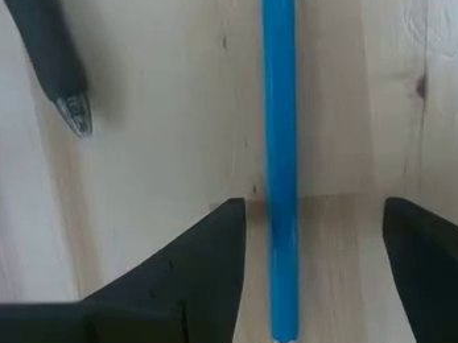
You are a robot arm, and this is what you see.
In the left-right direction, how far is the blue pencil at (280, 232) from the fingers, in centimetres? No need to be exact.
Left: 1 cm.
